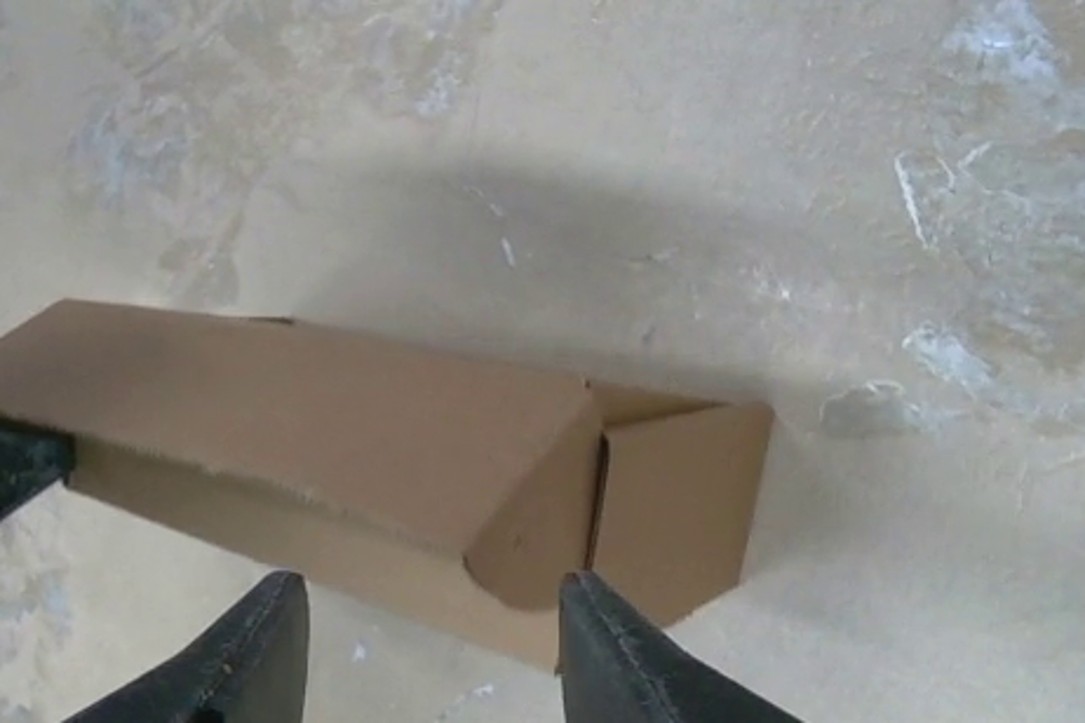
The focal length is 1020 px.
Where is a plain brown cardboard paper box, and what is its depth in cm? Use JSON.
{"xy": [426, 475], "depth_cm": 19.9}
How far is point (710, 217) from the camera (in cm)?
27.1
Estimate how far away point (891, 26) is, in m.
0.240
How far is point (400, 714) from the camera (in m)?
0.359
